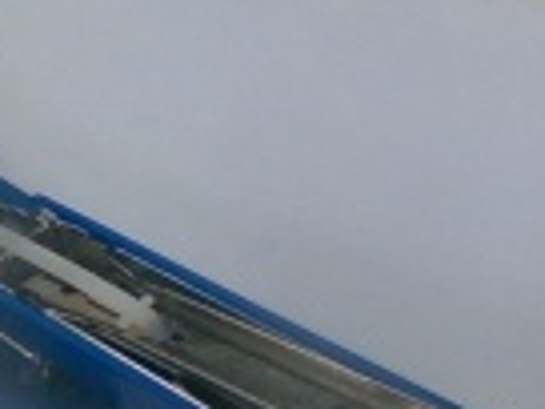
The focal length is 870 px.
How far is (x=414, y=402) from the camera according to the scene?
134 millimetres

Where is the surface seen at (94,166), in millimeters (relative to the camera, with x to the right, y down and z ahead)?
(-48, -11, 237)

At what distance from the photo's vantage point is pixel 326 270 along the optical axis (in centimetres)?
20.6

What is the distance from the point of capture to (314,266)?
207 millimetres

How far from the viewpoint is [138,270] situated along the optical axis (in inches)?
6.38

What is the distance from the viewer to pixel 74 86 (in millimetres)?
265

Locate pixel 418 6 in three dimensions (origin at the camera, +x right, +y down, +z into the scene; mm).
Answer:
(51, -69, 298)

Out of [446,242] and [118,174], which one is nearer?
[446,242]

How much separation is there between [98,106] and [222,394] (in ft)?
0.45

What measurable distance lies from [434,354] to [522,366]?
0.02m

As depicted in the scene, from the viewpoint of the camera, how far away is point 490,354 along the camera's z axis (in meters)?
0.19

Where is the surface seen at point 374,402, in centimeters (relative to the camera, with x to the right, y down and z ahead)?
(1.6, 3.0, 13.5)

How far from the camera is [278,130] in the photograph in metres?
0.25

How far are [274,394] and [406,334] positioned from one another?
0.06m

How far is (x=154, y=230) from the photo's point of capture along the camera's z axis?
0.22m

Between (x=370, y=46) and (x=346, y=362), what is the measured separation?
0.16 m

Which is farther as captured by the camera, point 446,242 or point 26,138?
point 26,138

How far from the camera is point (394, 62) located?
27.3 centimetres

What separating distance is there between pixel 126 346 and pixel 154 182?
87 mm

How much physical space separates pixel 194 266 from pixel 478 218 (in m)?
0.07
